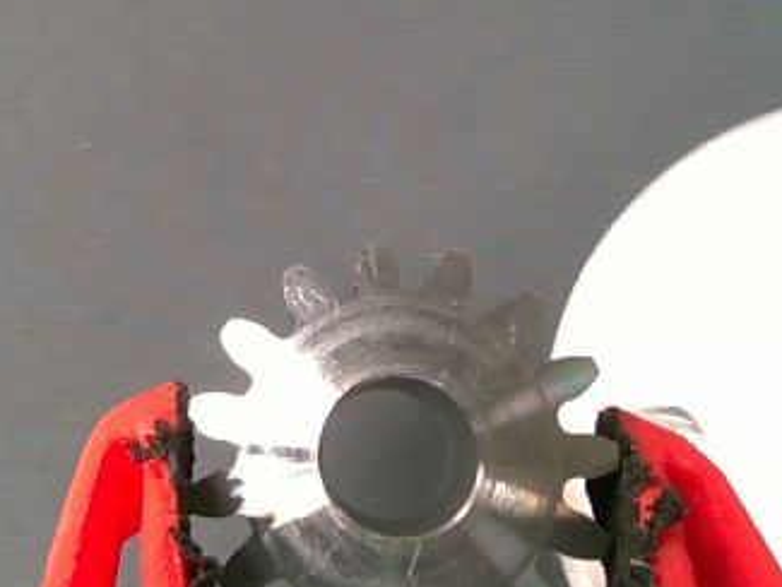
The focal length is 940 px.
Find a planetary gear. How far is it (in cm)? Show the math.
Pixel: (405, 465)
Edges: (213, 477), (617, 457)
Size in pixels = √((617 − 213)² + (477 − 457)²) = 404 px
Physical size ≈ 3.8 cm
Depth = focal length × physical size / size in pixels = 940 × 3.8 / 404 = 8.8 cm
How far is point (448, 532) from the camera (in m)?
0.081
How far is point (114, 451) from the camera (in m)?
0.085
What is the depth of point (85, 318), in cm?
18.7
